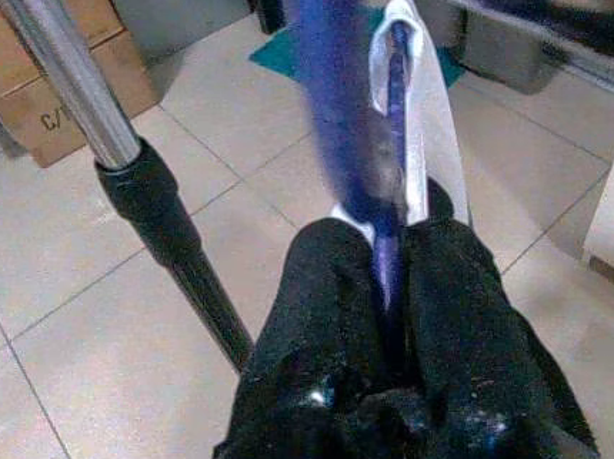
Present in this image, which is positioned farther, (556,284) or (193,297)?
(556,284)

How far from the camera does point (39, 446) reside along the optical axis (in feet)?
3.065

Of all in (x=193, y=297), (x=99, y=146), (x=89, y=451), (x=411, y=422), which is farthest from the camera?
(x=89, y=451)

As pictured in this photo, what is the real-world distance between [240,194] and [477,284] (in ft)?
3.548

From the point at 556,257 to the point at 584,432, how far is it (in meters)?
0.998

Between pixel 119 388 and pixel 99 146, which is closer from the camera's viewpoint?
pixel 99 146

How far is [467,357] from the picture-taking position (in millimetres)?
61

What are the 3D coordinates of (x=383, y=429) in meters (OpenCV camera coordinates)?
(0.008, 0.022, 0.063)

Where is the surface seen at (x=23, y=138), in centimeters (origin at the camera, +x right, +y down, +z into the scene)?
(-60.0, -19.5, 123.9)

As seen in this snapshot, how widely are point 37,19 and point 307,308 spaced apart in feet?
0.535

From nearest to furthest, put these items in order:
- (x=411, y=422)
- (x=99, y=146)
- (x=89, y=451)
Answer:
(x=411, y=422), (x=99, y=146), (x=89, y=451)

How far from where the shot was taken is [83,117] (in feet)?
0.715

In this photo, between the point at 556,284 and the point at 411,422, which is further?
the point at 556,284

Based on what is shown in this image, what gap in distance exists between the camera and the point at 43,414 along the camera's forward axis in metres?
0.966

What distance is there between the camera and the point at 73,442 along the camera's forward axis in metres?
0.926

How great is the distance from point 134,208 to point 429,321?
0.209 meters

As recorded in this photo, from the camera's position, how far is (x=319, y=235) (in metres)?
0.085

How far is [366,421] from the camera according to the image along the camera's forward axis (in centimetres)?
6.2

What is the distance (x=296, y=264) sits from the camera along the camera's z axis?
0.082 m

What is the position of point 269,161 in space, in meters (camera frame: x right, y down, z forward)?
(-0.077, -0.141, 1.176)

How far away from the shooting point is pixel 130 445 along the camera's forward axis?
906 millimetres
